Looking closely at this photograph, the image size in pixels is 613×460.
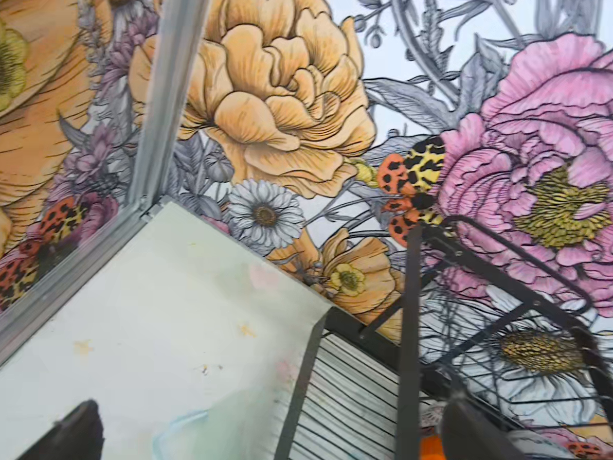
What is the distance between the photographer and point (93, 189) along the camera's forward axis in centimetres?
43.2

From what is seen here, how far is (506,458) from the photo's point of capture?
0.080 metres

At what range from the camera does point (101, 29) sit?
30.2 cm

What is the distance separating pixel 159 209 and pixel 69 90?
0.263 metres

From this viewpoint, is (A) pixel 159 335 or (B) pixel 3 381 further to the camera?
(A) pixel 159 335

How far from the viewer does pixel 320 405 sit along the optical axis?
1.516 feet

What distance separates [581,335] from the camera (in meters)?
0.379

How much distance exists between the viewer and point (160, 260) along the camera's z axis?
0.477m

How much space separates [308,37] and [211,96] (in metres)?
0.155

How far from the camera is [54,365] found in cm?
34.1

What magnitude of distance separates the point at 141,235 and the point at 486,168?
461 millimetres

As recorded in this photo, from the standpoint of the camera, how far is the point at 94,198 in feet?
1.457

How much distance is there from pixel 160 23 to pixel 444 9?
0.999 ft

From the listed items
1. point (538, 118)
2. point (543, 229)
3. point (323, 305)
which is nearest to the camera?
point (538, 118)

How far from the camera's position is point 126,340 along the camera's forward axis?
39.1 cm

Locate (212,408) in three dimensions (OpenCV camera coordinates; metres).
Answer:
(-0.111, 0.192, 0.393)

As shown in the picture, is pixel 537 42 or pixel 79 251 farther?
pixel 79 251

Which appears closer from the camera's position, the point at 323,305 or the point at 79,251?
the point at 79,251

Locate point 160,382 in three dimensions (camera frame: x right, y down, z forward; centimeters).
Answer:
(-16.8, 16.2, 38.3)

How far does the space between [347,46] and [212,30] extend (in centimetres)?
16.7

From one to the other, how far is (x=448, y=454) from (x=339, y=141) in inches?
15.32

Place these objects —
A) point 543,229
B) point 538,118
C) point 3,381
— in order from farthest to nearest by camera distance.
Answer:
point 543,229, point 538,118, point 3,381

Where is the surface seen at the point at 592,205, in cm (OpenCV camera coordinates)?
(31.6, -2.6, 42.1)
